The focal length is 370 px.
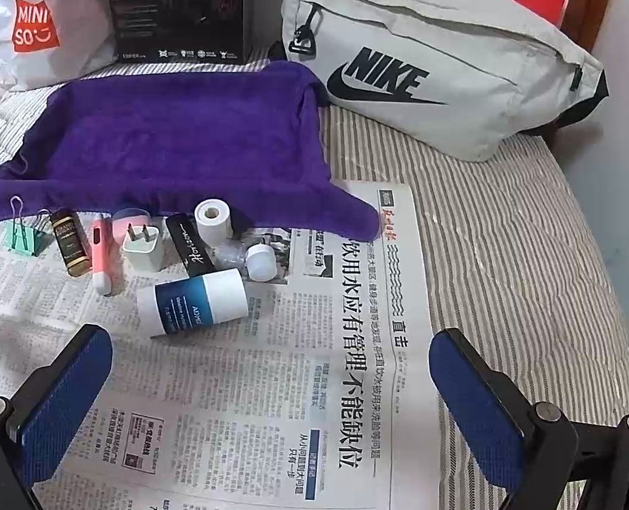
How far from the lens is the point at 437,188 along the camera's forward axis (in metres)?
0.384

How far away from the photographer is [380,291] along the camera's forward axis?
0.980 feet

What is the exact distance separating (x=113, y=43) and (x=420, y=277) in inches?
22.02

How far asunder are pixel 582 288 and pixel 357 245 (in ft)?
0.852

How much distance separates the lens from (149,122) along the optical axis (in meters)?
0.392

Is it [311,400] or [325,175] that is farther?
[325,175]

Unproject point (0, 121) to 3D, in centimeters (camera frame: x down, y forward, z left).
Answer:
(-19.4, 38.7, 47.0)

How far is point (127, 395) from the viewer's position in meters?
0.222

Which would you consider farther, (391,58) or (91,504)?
(391,58)

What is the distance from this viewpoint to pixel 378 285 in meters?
0.302

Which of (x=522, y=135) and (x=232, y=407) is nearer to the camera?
(x=232, y=407)

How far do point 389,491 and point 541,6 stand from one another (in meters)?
0.620

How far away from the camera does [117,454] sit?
0.648 ft

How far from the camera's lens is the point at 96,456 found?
0.193 metres

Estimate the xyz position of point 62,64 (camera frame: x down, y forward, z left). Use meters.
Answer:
(-0.284, 0.413, 0.376)

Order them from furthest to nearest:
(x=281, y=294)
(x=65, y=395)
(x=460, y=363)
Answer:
(x=281, y=294) → (x=460, y=363) → (x=65, y=395)

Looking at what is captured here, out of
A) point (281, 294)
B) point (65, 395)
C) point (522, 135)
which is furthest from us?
point (522, 135)

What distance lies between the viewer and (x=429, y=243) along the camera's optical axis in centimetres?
33.4

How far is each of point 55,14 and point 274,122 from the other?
0.349 m

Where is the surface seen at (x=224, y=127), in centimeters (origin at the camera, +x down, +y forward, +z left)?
(-14.5, 39.7, 10.1)

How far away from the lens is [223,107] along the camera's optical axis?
421mm

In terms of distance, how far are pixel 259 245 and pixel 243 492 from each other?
0.601 feet

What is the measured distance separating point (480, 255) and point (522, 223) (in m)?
0.087
